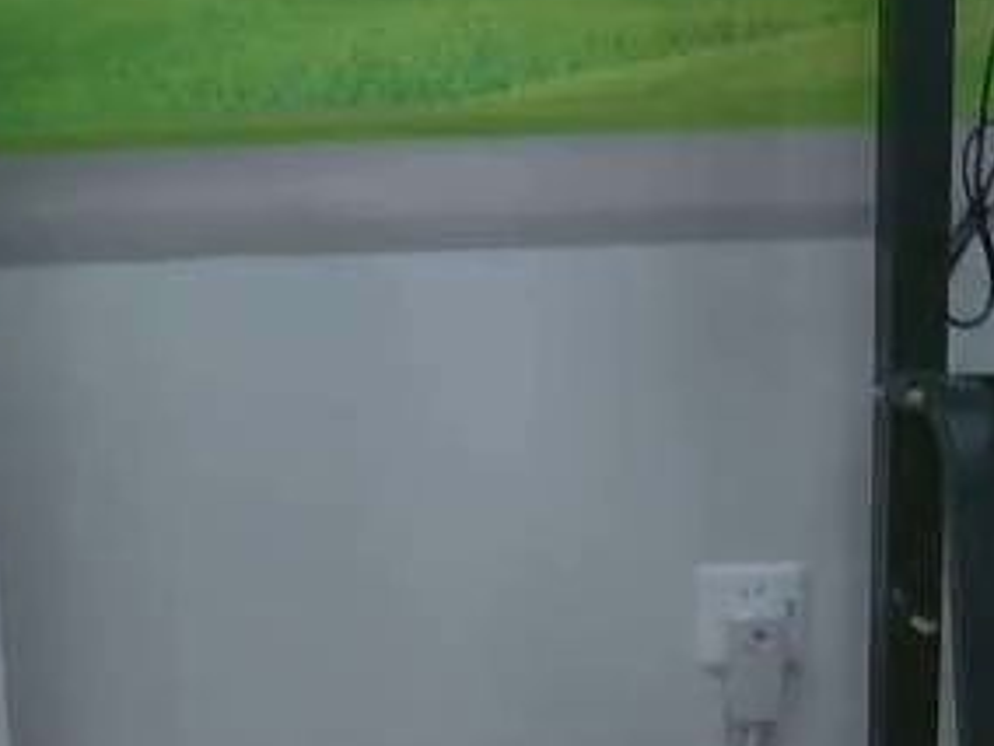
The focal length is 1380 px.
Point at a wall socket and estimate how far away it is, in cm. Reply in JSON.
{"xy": [729, 590], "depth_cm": 110.8}
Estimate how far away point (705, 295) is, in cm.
108.0
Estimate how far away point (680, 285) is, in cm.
107.9
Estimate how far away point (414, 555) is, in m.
1.11
